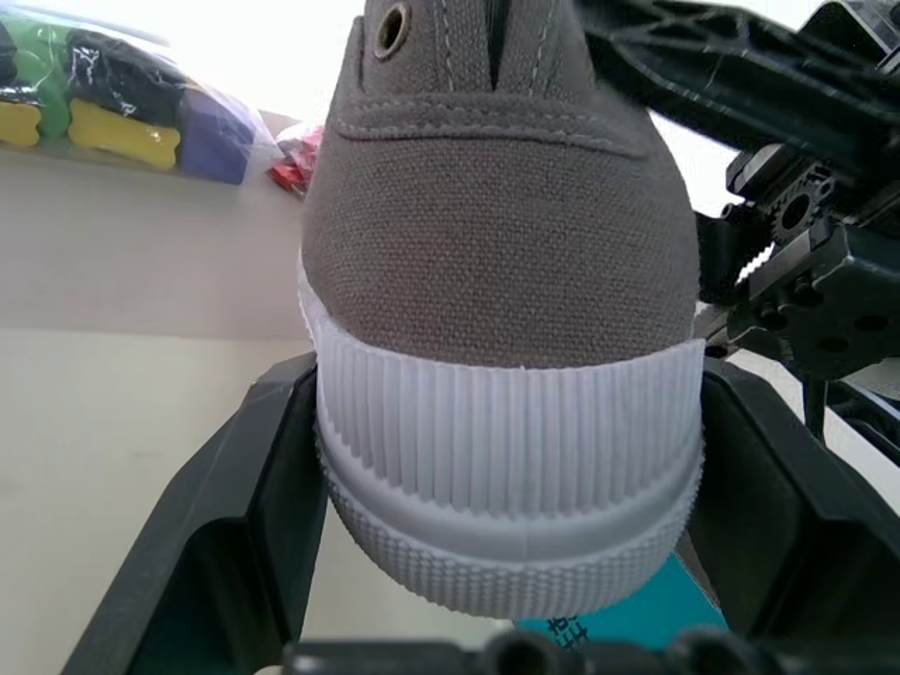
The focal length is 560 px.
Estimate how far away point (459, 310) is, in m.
0.065
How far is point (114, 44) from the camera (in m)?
0.357
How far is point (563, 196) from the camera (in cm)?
6.6
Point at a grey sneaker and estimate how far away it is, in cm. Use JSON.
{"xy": [498, 270], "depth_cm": 6.5}
